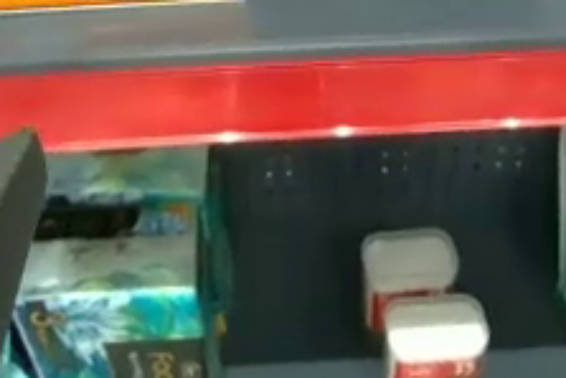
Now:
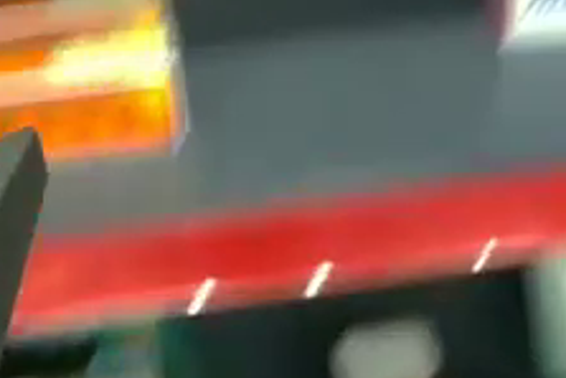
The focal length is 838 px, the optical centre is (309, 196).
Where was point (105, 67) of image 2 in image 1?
out of view
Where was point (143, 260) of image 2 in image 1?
[198, 100]
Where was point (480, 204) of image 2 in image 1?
[509, 76]
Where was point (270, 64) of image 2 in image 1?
out of view
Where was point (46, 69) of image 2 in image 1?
out of view
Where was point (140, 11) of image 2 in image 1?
out of view
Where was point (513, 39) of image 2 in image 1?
out of view
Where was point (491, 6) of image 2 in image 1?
out of view
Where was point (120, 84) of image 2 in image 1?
out of view
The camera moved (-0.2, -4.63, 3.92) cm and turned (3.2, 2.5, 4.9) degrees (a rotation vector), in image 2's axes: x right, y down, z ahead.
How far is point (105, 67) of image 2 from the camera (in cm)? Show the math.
Same point in image 1: out of view, so can't triangulate
Depth ~ 38.8 cm
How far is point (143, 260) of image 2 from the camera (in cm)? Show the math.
Same point in image 1: (198, 100)
Lens distortion: small
Without the rotation = (198, 100) rotated by (-3.2, -2.5, -4.9) degrees = (155, 158)
Disparity in y = 158 - 260 = -102 px
Pixels from centre = 158 - 196 = -38 px
Depth = (focal length * move down - pixels from centre * move ahead) / disparity = (838 * (-4.63) - (-38) * 3.92) / (-102) = (-3879.94 - (-148.96)) / (-102) = -3730.98 / (-102) = 36.6 cm
